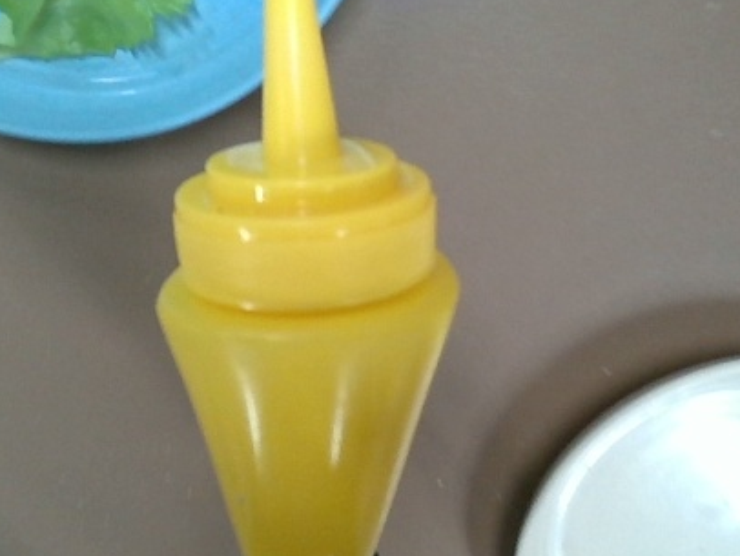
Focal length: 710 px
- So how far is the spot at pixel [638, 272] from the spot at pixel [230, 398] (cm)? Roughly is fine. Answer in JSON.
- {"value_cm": 22}
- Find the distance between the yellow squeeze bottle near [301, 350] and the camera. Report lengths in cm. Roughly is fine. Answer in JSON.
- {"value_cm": 9}
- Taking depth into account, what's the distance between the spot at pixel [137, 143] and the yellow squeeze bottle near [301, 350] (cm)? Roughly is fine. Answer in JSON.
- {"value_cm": 18}
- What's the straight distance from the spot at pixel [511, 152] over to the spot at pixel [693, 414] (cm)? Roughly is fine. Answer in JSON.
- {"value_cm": 14}
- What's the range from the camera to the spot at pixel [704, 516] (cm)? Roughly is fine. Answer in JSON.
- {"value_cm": 32}
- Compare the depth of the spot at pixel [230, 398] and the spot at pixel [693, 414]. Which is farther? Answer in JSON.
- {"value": "spot at pixel [693, 414]"}
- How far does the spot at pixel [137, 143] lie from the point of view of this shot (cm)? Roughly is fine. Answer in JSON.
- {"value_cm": 25}
